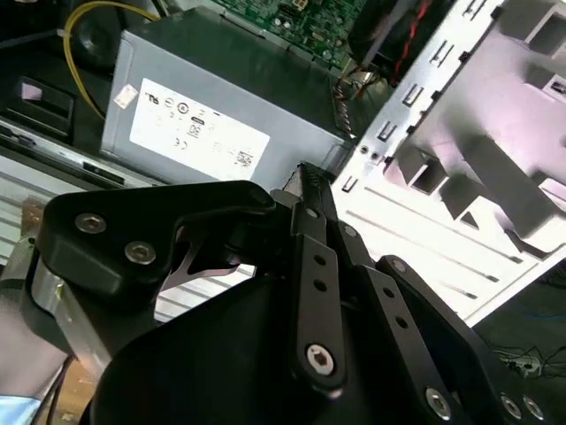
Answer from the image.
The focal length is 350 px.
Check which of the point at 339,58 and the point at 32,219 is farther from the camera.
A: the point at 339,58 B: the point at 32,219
B: the point at 32,219
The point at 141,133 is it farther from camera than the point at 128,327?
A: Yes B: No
A: Yes
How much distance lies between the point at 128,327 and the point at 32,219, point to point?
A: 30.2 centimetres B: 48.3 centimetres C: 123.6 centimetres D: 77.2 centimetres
B: 48.3 centimetres
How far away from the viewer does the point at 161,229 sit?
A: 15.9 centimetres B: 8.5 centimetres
B: 8.5 centimetres
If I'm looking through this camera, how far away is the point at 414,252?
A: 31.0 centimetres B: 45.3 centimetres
B: 45.3 centimetres
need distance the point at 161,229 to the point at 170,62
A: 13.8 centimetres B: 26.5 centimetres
A: 13.8 centimetres
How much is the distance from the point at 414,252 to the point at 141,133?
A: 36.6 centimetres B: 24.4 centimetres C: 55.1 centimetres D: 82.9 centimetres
A: 36.6 centimetres
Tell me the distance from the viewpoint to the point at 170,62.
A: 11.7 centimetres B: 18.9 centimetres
B: 18.9 centimetres
